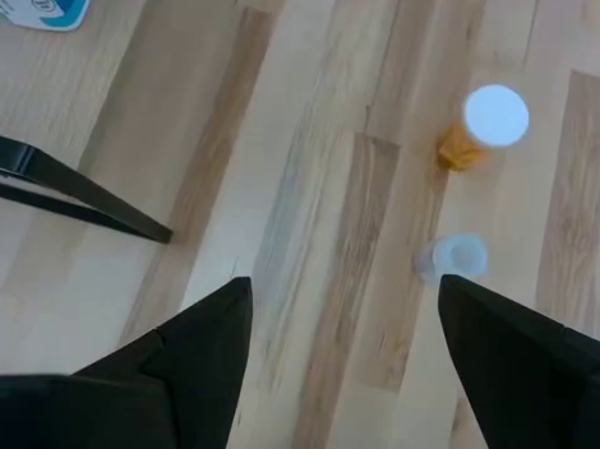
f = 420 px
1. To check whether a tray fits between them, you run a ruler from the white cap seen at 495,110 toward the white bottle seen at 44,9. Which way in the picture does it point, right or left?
Left.
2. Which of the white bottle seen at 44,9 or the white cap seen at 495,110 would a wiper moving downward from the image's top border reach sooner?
The white bottle.
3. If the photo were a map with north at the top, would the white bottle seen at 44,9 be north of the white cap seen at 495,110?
Yes.
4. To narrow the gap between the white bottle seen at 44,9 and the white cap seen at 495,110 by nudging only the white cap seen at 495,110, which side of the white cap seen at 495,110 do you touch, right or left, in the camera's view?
Right.
